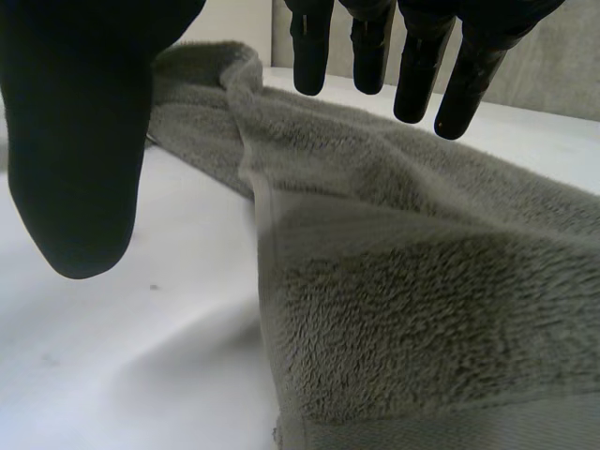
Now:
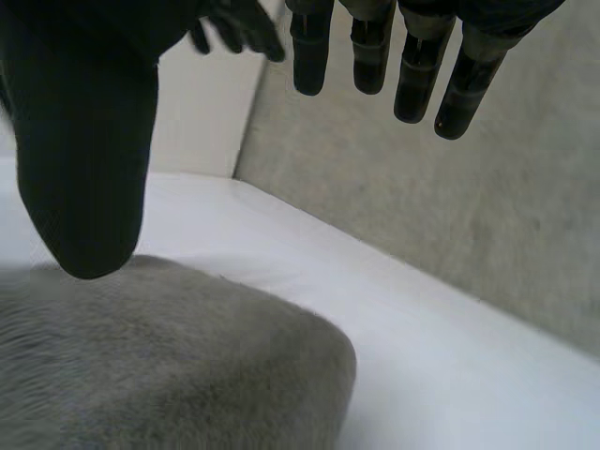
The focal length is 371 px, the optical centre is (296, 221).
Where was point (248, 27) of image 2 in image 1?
out of view
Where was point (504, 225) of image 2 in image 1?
[580, 21]
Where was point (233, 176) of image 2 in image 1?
[272, 65]
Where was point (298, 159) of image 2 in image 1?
[335, 24]
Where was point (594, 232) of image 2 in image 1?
out of view
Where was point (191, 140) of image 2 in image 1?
[224, 33]
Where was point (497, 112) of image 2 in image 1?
out of view
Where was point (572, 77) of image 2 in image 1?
out of view
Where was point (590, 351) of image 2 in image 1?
out of view
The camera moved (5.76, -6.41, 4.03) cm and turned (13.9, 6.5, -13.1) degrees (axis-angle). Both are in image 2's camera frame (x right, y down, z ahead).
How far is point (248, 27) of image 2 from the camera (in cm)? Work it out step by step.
Same point in image 1: out of view, so can't triangulate
Depth by eye: about 27.3 cm
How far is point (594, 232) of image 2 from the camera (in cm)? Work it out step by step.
Same point in image 1: out of view, so can't triangulate
Depth by eye: about 52.2 cm
